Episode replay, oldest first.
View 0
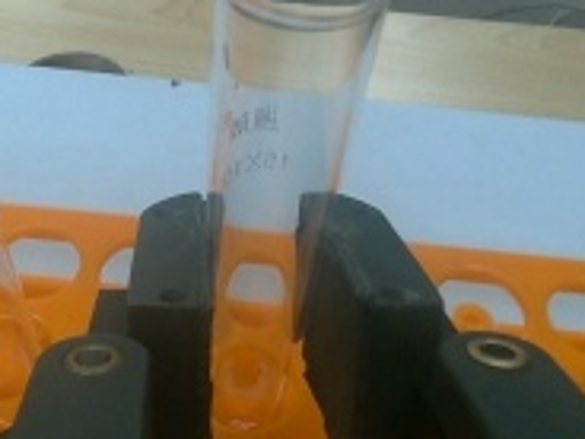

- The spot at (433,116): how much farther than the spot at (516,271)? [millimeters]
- 114 mm
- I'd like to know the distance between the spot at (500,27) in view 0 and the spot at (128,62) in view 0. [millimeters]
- 179 mm
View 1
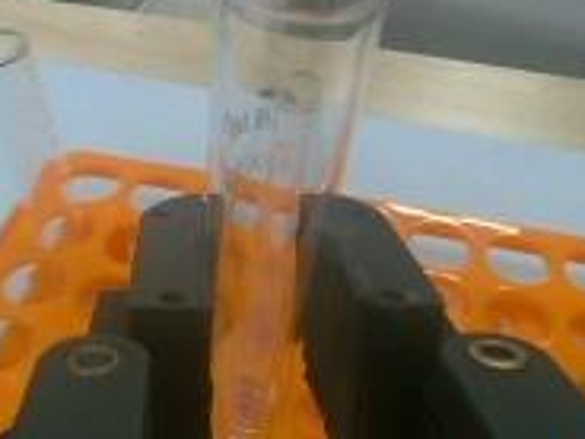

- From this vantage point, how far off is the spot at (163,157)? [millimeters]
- 313 mm
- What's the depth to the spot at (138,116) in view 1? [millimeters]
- 335 mm
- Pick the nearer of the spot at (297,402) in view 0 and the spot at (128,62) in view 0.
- the spot at (297,402) in view 0
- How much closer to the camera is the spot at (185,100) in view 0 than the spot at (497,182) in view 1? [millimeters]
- 60 mm
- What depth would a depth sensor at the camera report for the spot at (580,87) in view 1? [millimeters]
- 419 mm
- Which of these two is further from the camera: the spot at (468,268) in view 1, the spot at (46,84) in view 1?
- the spot at (46,84) in view 1
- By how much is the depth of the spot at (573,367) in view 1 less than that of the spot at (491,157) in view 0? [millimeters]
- 64 mm
